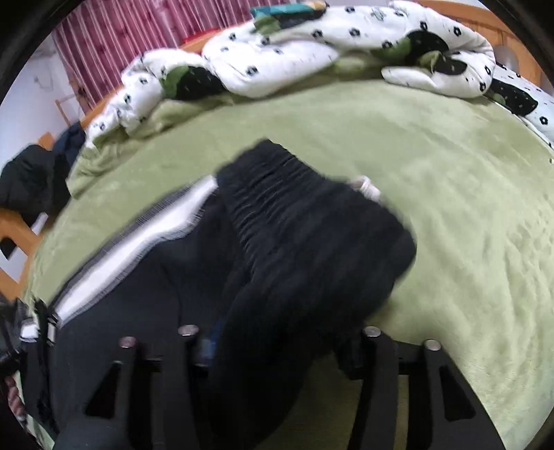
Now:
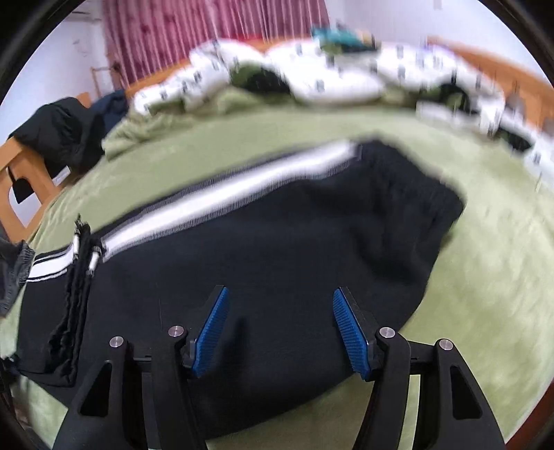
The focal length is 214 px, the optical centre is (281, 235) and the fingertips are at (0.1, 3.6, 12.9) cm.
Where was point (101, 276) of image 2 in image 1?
[60, 344]
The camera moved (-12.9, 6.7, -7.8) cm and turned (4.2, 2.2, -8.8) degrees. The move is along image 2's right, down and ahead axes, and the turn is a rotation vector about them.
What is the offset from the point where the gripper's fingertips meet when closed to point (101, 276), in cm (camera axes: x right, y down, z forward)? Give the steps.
In image 1: (60, 344)
Lens distortion: too large to triangulate
Depth by eye ≈ 17.7 cm
Right of the camera ≈ -20.6 cm
Down from the camera ≈ 4.7 cm
Offset = (right, down, depth) - fingertips = (-20.6, 4.7, 17.7) - (0.1, 3.6, 12.9) = (-20.7, 1.1, 4.8) cm
Would the fingertips close on that exact spot? no
